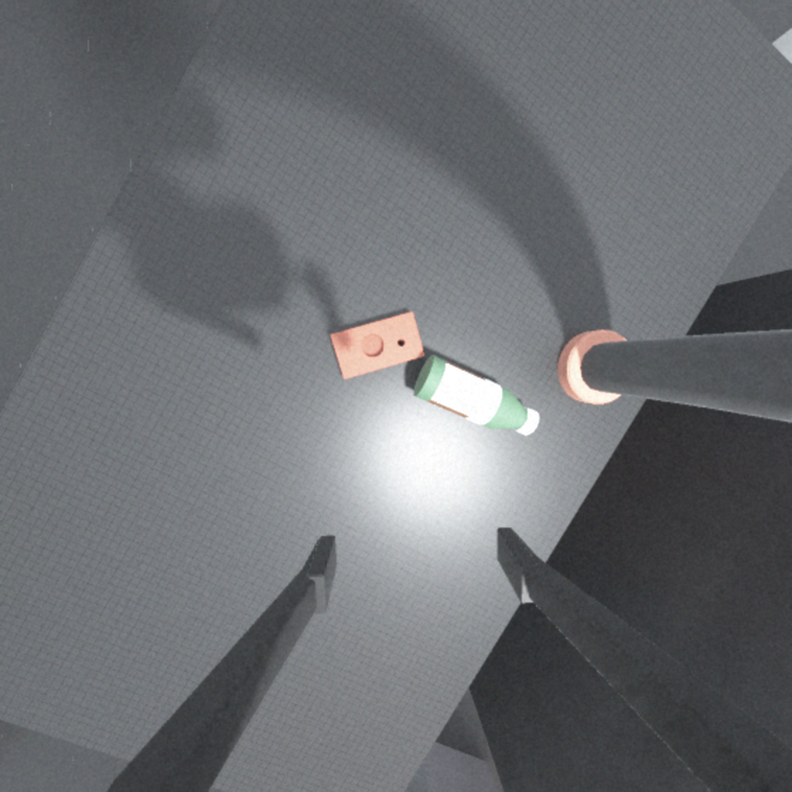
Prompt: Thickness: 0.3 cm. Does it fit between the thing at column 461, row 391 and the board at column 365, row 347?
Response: yes

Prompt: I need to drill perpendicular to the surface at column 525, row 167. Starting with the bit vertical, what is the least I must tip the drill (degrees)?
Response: 0 deg

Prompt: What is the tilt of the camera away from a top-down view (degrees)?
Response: 9 deg

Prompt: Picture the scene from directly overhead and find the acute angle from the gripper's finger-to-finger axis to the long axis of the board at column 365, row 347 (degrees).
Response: 14 deg

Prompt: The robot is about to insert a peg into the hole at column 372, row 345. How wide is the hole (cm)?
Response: 2.5 cm

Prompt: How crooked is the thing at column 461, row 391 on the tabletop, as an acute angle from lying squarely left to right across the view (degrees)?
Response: 24 deg

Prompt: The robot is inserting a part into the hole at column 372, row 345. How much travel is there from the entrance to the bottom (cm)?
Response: 0.9 cm

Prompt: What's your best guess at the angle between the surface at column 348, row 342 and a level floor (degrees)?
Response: 0 deg

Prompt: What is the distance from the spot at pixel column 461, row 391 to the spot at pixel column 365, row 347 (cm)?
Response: 11.8 cm

